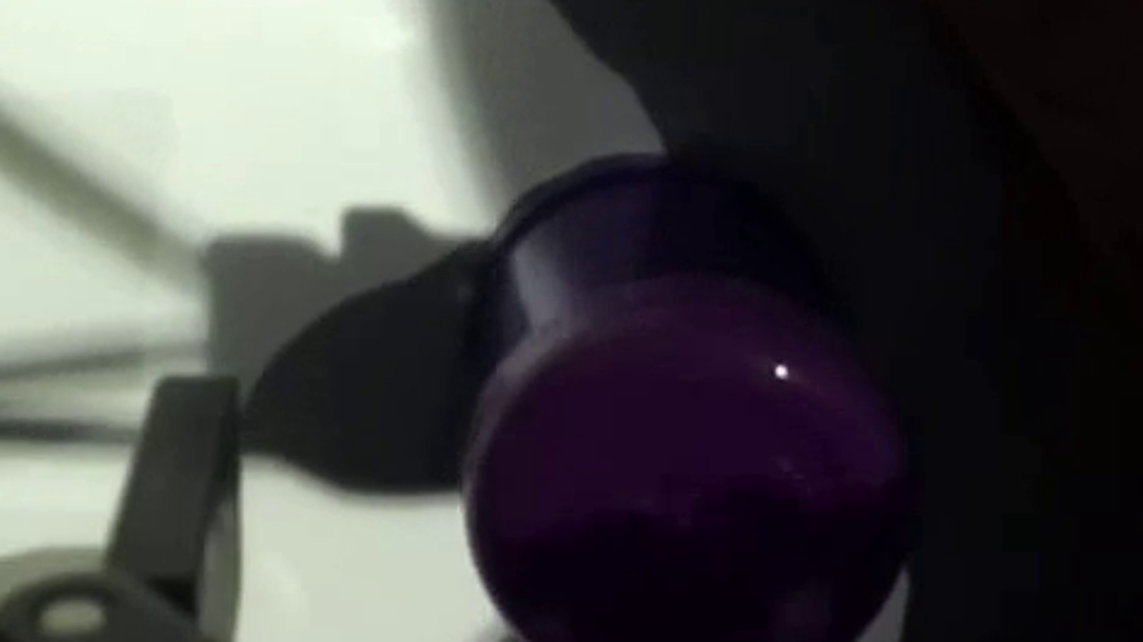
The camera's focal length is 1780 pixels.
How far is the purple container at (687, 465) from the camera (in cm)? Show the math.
Physical size: about 4.2 cm
Edge pixels: (471, 534), (849, 345)
Apparent size = sqrt((849 - 471)^2 + (534 - 345)^2) = 423 px
Depth = focal length * physical size / apparent size = 1780 * 4.2 / 423 = 17.7 cm
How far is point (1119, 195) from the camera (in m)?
0.176
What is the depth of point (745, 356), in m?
0.172
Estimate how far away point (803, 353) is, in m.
0.173
